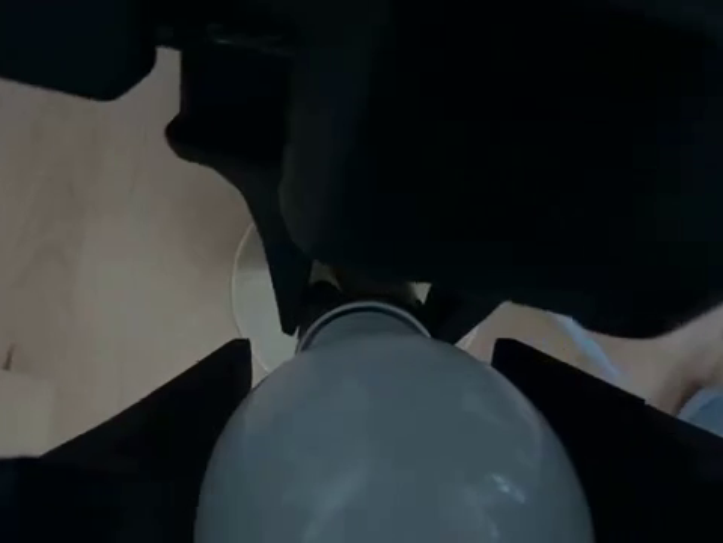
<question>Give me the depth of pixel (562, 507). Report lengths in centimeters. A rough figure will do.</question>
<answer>6cm</answer>
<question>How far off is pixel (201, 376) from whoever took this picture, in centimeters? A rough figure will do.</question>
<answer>8cm</answer>
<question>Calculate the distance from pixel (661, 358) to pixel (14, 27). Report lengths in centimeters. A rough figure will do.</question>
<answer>25cm</answer>
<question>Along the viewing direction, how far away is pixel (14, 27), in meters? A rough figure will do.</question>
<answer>0.07m</answer>
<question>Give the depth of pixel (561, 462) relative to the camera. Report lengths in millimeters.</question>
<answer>69mm</answer>
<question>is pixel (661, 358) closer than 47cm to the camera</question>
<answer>yep</answer>
